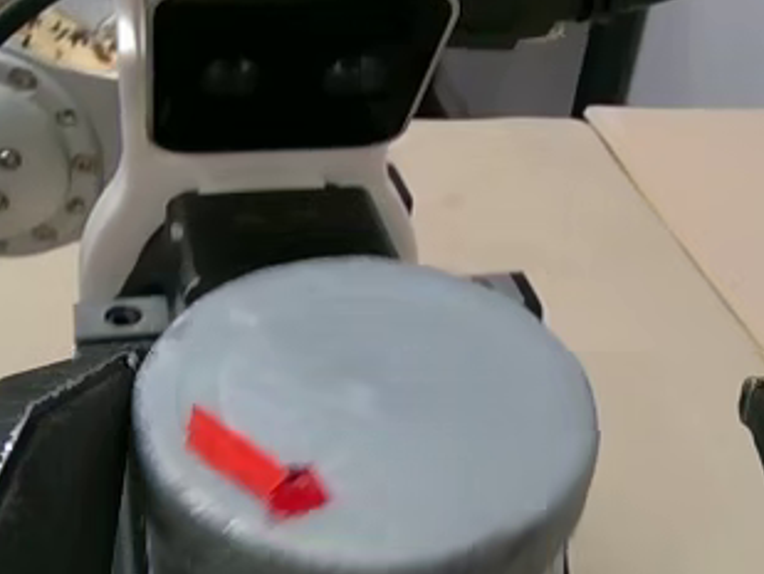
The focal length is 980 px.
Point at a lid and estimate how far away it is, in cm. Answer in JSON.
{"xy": [441, 416], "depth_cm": 9.4}
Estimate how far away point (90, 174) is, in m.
0.241
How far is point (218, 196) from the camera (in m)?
0.164
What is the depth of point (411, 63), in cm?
14.4
